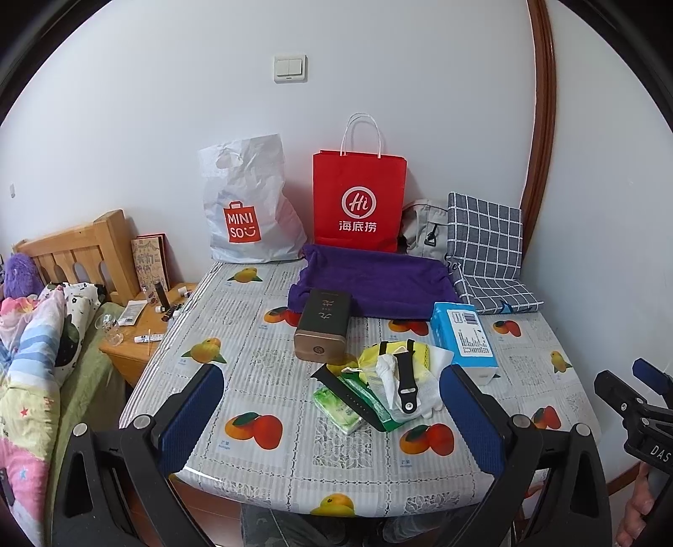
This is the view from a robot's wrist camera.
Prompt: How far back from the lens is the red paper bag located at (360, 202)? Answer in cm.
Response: Depth: 61.4 cm.

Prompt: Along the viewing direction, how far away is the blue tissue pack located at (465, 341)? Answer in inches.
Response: Somewhere near 15.2 in.

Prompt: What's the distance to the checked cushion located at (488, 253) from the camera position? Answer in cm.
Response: Estimated at 60.3 cm.

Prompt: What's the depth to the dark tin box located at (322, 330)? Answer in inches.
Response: Depth: 15.5 in.

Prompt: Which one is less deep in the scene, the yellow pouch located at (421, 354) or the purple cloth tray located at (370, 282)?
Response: The yellow pouch, by the look of it.

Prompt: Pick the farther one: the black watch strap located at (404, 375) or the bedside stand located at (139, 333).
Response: The farther one is the bedside stand.

